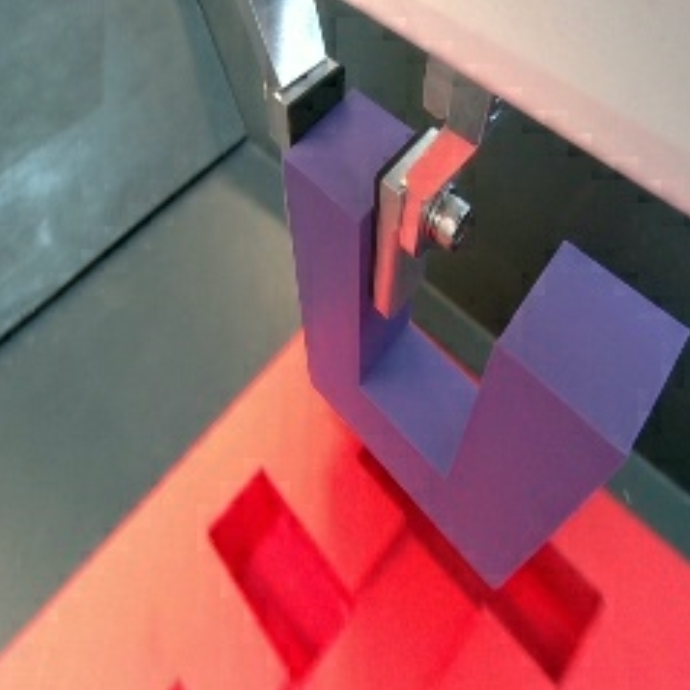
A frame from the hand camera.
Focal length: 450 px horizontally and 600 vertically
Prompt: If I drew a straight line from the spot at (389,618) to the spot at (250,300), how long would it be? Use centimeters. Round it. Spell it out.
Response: twenty-one centimetres

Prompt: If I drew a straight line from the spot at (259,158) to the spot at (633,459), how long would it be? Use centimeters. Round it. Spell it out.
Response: thirty-four centimetres

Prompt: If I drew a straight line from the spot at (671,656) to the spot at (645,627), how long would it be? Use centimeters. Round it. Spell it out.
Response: one centimetre

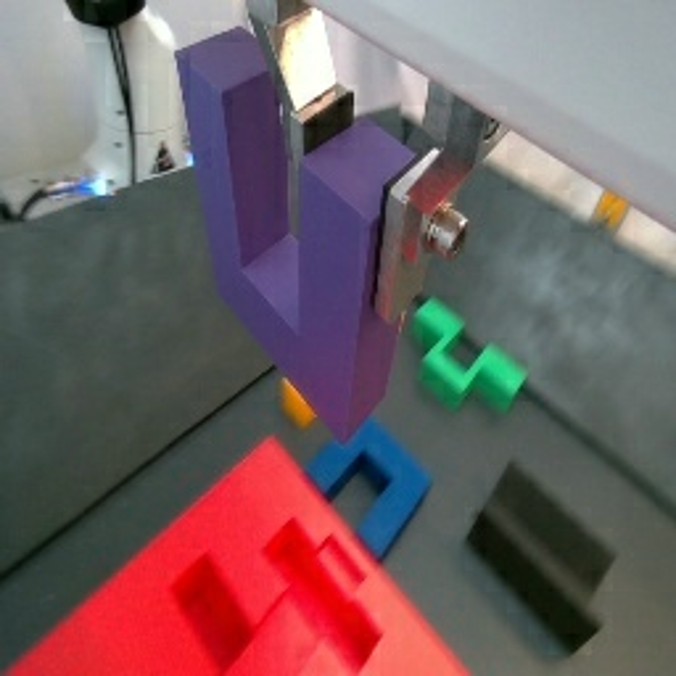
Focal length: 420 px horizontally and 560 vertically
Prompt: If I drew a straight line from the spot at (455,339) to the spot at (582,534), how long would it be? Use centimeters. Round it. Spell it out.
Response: twenty-five centimetres

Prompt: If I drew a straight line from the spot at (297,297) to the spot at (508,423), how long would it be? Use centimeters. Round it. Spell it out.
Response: forty-six centimetres

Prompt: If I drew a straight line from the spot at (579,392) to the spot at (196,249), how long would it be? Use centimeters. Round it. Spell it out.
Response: fifty-two centimetres

